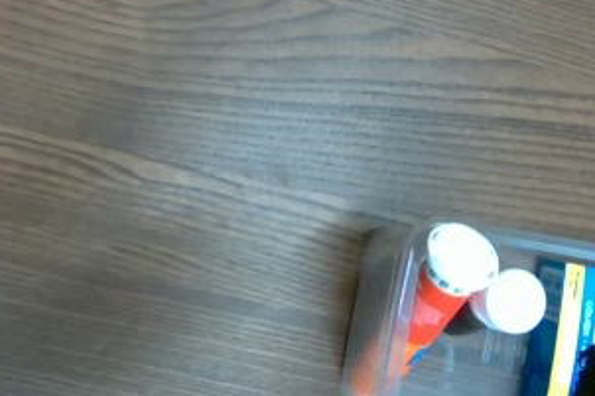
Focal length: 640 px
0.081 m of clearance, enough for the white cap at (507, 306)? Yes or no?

yes

